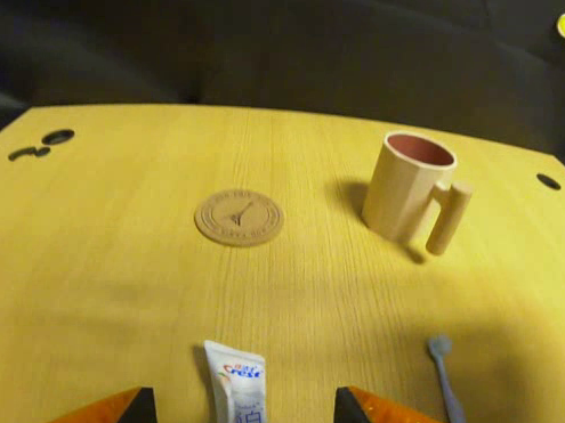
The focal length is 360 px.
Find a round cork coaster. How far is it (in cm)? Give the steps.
Location: (237, 216)
Edges: (195, 217), (282, 217)
Size in pixels = 282 - 195 = 87 px
True size ~ 8.9 cm
Distance from the camera = focal length * true size / size in pixels = 360 * 8.9 / 87 = 36.8 cm
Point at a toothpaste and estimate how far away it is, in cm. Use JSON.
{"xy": [237, 369], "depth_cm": 22.8}
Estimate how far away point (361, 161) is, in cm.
47.5
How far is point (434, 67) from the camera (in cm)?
47.4
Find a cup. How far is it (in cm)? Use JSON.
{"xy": [401, 170], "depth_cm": 31.1}
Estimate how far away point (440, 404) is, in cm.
22.1
